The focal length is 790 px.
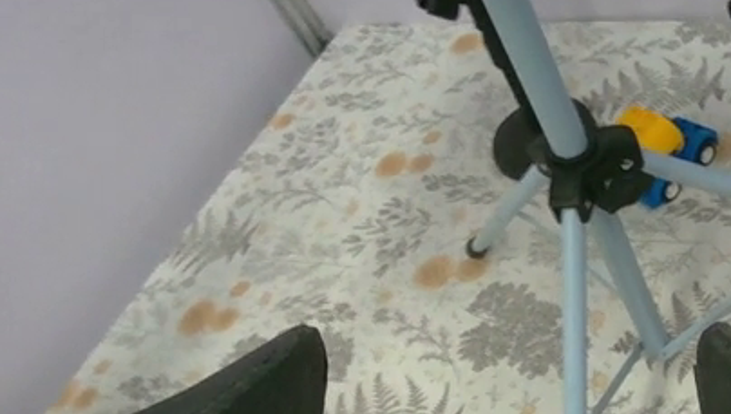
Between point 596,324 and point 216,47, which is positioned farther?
point 216,47

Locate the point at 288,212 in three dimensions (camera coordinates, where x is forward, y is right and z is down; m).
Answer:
(0.921, -0.082, 0.007)

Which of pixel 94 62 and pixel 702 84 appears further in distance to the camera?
pixel 94 62

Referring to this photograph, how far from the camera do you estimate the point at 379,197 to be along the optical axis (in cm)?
85.9

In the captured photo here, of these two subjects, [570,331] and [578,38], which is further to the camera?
[578,38]

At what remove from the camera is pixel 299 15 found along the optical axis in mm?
1146

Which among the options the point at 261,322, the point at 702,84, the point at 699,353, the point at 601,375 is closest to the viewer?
the point at 699,353

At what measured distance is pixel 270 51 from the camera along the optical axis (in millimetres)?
1138

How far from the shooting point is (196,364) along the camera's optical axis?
830 millimetres

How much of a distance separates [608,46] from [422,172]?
9.84 inches

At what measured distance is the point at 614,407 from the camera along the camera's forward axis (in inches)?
22.12

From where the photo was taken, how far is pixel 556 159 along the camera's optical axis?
399 mm

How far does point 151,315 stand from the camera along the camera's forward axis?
0.919m

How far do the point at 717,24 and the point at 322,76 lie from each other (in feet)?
1.705

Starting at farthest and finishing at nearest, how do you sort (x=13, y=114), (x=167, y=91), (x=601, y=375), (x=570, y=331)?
(x=167, y=91) > (x=13, y=114) > (x=601, y=375) > (x=570, y=331)

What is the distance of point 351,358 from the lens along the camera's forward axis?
72.9 centimetres

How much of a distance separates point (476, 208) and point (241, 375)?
67.0cm

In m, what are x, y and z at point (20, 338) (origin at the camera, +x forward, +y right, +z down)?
(0.925, -0.366, 0.145)

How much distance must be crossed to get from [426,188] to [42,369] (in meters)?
0.480

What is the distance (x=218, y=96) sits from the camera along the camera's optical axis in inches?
42.59

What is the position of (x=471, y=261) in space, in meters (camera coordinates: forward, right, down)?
(0.733, 0.101, 0.051)

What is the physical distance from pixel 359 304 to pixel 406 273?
2.13 inches

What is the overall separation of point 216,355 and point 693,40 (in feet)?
1.931
